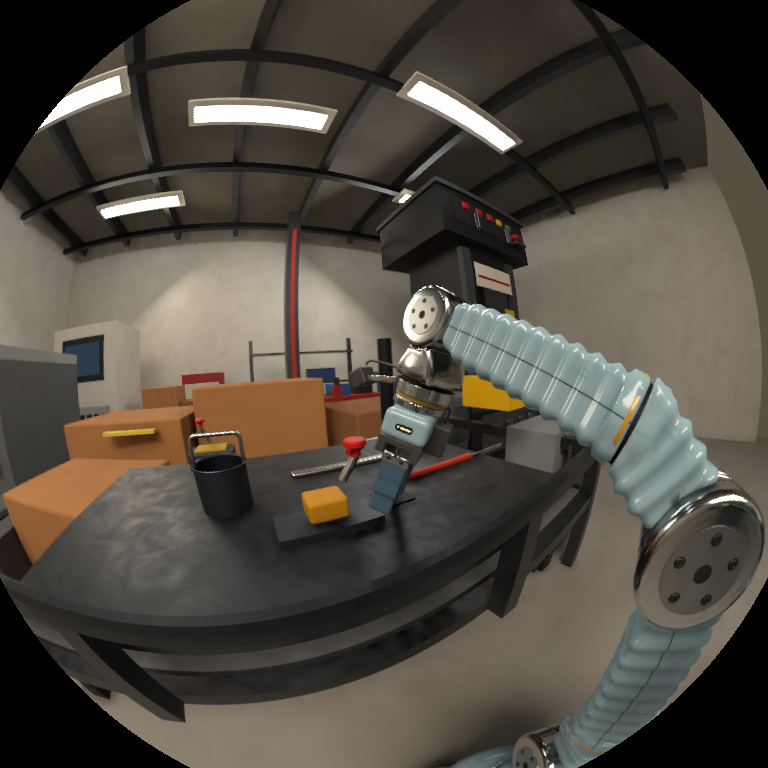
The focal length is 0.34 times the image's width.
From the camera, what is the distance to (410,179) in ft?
9.813

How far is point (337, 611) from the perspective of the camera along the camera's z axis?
18.1cm

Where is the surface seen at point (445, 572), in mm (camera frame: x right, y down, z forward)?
(80, 244, 268)

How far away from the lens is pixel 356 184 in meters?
2.959

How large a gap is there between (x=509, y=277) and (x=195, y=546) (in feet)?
11.208

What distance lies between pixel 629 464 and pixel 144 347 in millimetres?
5629

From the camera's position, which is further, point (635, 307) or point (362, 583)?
point (635, 307)

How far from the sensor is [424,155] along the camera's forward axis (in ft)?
8.402

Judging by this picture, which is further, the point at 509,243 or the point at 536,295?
the point at 536,295

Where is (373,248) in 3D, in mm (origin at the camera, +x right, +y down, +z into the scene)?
(-247, -3181, 5518)

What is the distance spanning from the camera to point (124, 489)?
1.136 feet

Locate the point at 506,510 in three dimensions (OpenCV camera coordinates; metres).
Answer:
(0.195, 0.201, 0.347)

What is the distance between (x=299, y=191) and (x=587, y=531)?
17.853 feet

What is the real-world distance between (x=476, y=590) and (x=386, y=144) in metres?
4.243

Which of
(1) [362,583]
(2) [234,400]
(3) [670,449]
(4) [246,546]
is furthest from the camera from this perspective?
(2) [234,400]

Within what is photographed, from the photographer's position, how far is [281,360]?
466.5 centimetres

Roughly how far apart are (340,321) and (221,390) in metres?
4.342

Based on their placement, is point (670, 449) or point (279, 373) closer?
point (670, 449)

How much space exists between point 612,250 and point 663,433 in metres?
5.040

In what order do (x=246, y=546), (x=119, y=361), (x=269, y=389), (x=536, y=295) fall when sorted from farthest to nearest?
(x=536, y=295) > (x=119, y=361) > (x=269, y=389) > (x=246, y=546)

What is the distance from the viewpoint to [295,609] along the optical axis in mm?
168

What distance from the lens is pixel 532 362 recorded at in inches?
6.63

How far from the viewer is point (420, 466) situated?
582 millimetres
